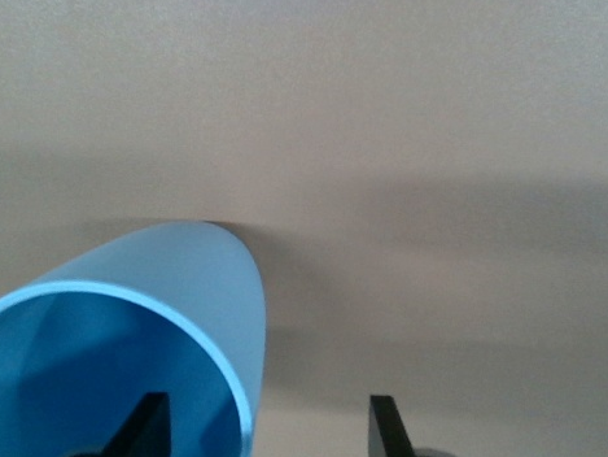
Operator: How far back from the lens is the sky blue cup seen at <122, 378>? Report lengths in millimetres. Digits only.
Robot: 184
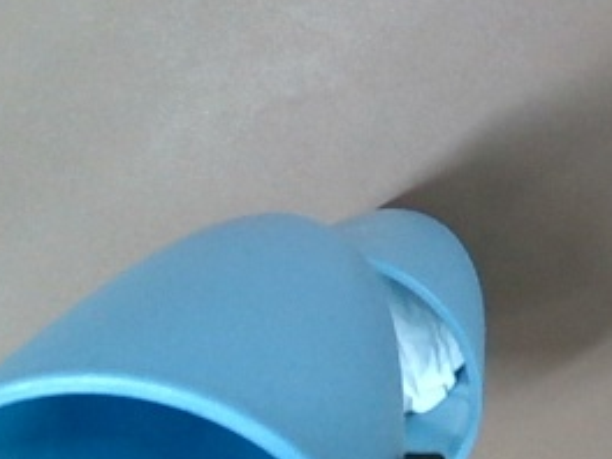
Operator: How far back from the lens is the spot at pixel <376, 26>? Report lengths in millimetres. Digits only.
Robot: 324
